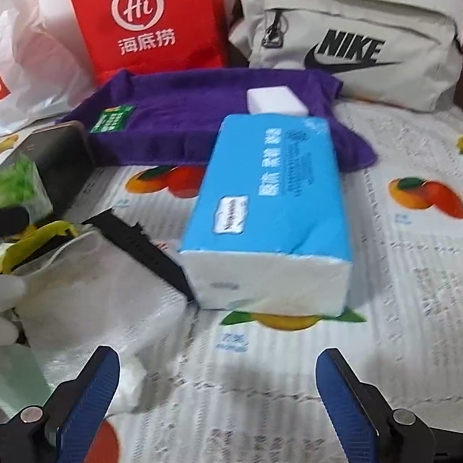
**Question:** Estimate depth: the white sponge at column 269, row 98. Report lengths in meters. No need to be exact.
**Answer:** In this image, the depth of the white sponge at column 269, row 98 is roughly 0.31 m.

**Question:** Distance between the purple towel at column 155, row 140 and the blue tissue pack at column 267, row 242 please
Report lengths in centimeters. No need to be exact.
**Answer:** A straight line from the purple towel at column 155, row 140 to the blue tissue pack at column 267, row 242 would be 19 cm long.

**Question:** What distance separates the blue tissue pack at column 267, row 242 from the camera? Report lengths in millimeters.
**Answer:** The distance between the lens and the blue tissue pack at column 267, row 242 is 151 mm.

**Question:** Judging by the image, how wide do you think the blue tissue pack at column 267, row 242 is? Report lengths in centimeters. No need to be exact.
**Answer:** A gripper closing on the blue tissue pack at column 267, row 242 needs an opening of about 8 cm.

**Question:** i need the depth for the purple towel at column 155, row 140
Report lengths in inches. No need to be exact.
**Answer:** Along the camera's viewing axis, the purple towel at column 155, row 140 is 11 in out.

